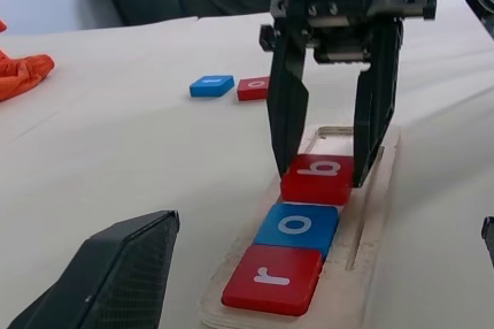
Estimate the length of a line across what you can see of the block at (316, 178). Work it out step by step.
Actual size ≈ 3.3 cm
Edge pixels: (283, 177), (352, 181)
Apparent size = sqrt((352 - 283)^2 + (181 - 177)^2) = 69 px
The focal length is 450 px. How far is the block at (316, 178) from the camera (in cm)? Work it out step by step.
Distance from the camera = focal length * actual size / apparent size = 450 * 3.3 / 69 = 21.5 cm
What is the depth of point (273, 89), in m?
0.216
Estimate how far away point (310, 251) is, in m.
0.177
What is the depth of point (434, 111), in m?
0.314
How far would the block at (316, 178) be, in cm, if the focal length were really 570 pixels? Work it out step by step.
Distance from the camera = focal length * actual size / apparent size = 570 * 3.3 / 69 = 27.3 cm
